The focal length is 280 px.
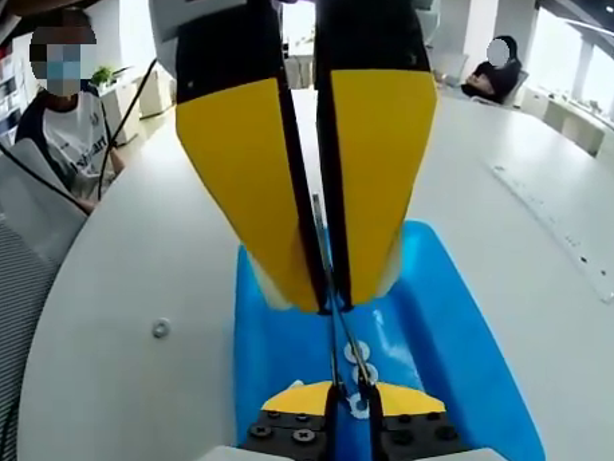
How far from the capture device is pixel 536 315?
0.540 feet

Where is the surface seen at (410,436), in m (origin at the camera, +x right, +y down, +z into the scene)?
(0.026, 0.057, 0.059)

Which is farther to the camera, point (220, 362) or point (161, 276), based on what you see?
point (161, 276)

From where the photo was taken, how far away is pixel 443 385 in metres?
0.133

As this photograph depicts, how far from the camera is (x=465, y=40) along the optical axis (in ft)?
9.318

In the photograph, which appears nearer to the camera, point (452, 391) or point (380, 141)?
point (380, 141)

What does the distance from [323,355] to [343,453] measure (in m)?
0.061

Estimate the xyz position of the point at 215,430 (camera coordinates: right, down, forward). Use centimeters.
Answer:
(-5.8, 11.0, 12.6)

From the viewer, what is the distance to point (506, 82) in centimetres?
150.4

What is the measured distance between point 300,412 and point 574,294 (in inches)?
10.70

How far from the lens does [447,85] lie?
2.614 m

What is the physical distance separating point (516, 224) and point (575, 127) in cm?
298.6

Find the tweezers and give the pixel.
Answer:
(351, 338)

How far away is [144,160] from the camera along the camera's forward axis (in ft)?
1.380

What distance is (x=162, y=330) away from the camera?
0.179 metres

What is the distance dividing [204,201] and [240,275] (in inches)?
7.06

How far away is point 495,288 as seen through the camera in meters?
0.190

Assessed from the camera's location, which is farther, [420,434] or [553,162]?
[553,162]
